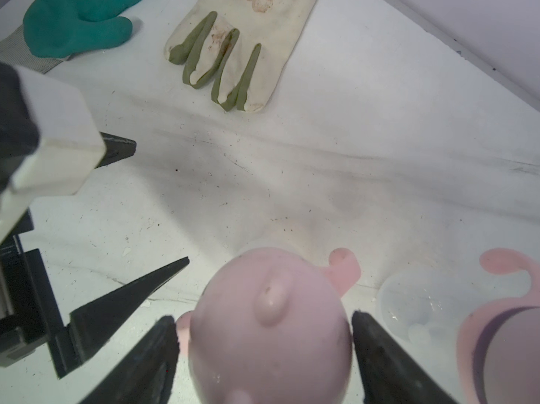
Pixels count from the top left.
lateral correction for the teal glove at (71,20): Left by 0.234 metres.
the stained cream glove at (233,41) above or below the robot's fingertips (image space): Above.
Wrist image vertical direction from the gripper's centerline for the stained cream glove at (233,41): Up.
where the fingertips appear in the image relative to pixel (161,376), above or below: Above.
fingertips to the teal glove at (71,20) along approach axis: 0.287 metres.
